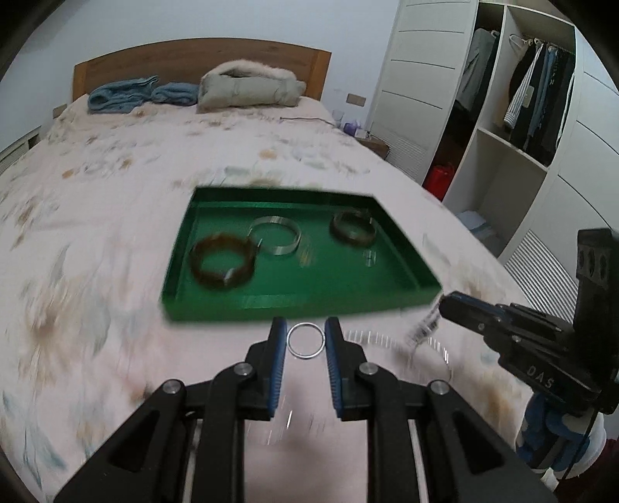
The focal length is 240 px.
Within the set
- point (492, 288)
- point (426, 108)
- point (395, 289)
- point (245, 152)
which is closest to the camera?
point (395, 289)

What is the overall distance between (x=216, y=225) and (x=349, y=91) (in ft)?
5.89

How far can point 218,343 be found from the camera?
187 mm

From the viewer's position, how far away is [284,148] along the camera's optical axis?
0.62 meters

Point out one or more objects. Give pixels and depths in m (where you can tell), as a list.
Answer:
- brown bangle [221,262]
- silver ring [305,341]
- floral bedspread [96,240]
- silver bangle [275,241]
- open wardrobe [522,116]
- beige jacket [247,87]: 0.892 m

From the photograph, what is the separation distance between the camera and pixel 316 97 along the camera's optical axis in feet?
4.62

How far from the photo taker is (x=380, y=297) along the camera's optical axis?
229 mm

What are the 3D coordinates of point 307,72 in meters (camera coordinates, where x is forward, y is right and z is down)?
(1.261, 0.009, -1.295)

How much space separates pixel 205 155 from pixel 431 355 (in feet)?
1.91

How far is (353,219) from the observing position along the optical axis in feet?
1.25

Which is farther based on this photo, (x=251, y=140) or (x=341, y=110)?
(x=341, y=110)

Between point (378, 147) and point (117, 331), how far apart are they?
1708 millimetres

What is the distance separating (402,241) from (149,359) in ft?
1.13

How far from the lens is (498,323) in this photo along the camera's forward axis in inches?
4.47

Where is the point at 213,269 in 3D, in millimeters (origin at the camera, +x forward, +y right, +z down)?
(246, -101, 10)

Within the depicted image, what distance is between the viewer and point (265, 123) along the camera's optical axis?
866 mm

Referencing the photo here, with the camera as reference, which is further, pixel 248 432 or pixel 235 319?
pixel 235 319

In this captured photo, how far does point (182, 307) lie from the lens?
6.93 inches
